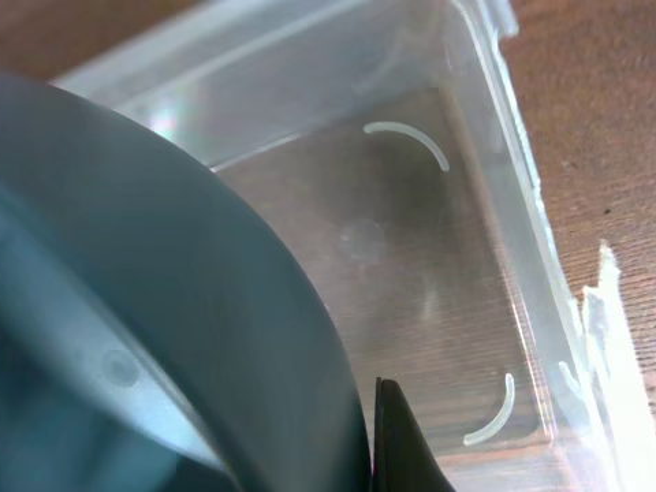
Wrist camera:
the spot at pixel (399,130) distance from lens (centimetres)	18.4
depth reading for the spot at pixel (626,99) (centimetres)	15.9
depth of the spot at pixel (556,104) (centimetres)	16.6
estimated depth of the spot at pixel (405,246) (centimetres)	19.1
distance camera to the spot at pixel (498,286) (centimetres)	18.2
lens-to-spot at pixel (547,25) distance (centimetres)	16.3
